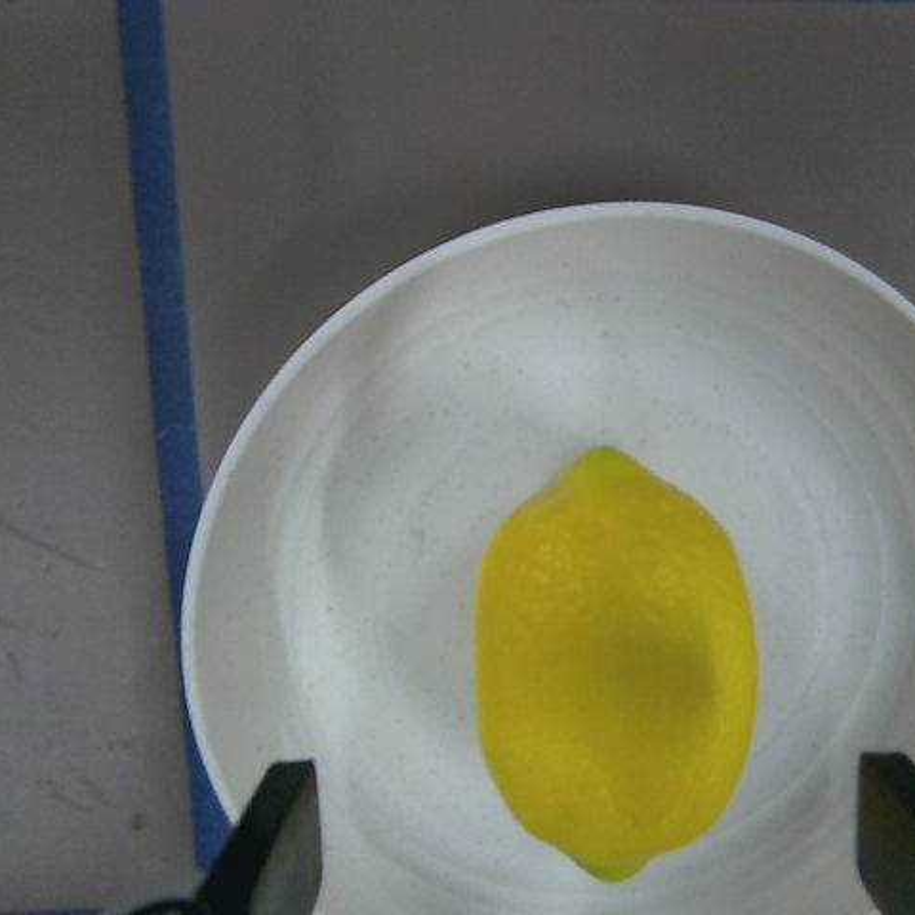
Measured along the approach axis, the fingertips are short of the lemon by 9 mm.
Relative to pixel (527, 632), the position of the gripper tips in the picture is lower.
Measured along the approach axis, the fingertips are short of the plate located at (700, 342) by 60 mm.
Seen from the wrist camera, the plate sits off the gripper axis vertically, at 79 mm up.
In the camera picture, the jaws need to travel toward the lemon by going up.
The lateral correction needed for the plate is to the right.
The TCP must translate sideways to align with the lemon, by 7 mm to the right.
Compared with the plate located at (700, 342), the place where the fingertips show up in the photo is lower.
